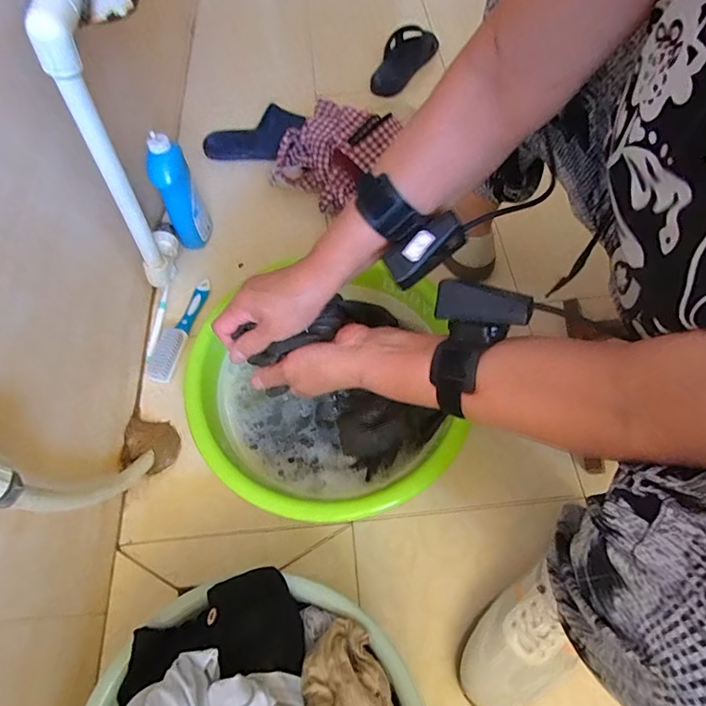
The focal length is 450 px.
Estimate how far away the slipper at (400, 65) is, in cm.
102.2
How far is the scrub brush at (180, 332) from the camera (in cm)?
71.1
